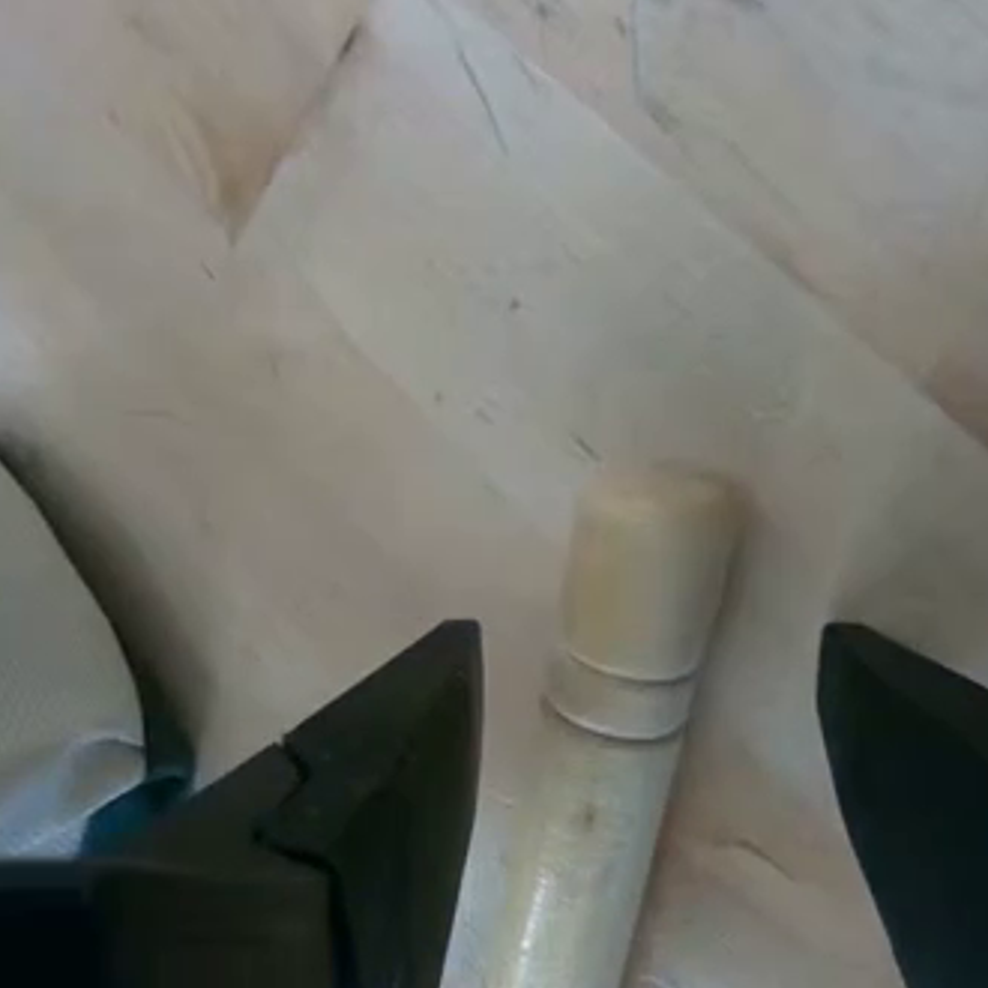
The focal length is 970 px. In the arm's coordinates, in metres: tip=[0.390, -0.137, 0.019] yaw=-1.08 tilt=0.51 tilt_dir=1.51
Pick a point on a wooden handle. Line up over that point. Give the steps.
Wooden handle: pixel (657, 519)
Spot straight below the gripper: (658, 662)
Gap right in the picture ≈ 0.001 m
Gap up in the picture ≈ 0.017 m
Picture right, in the arm's axes = (cos(yaw), sin(yaw)) = (cos(-1.08), sin(-1.08)) = (0.471, -0.882)
Picture up, in the arm's axes = (-sin(yaw), cos(yaw)) = (0.882, 0.471)
Move = gap right × picture right + gap up × picture up = 0.001 × (0.471, -0.882) + 0.017 × (0.882, 0.471) = (0.015, 0.007) m
New position = tip + move = (0.390, -0.137) + (0.015, 0.007) = (0.405, -0.130) m
Length of the move = √(0.015² + 0.007²) = 0.017 m
Lined up to begin with (within 0.02 m)? 0.017 < 0.02, so yes
